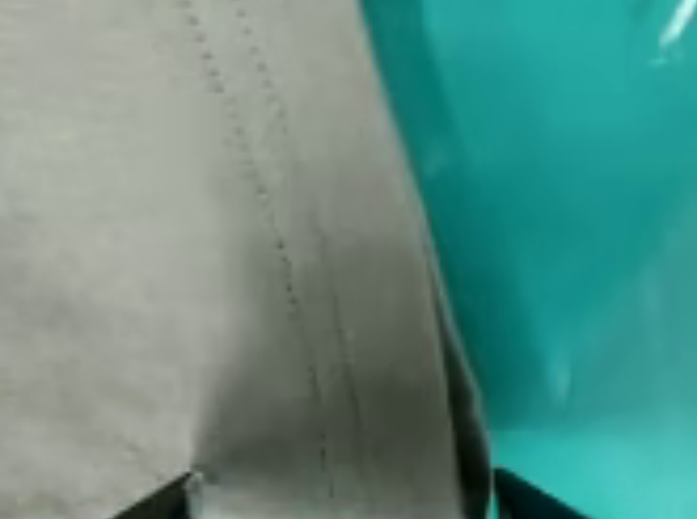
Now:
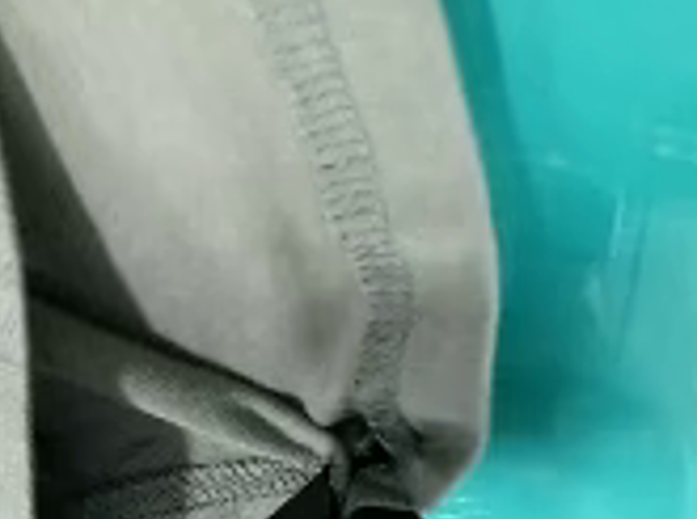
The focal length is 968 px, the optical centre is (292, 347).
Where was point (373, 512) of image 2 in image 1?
on the gripper
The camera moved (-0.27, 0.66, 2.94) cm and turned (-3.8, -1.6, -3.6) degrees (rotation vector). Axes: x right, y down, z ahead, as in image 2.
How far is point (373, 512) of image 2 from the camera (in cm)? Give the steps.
In image 1: it moves with the camera, so can't triangulate
Estimated depth ~ 14.5 cm
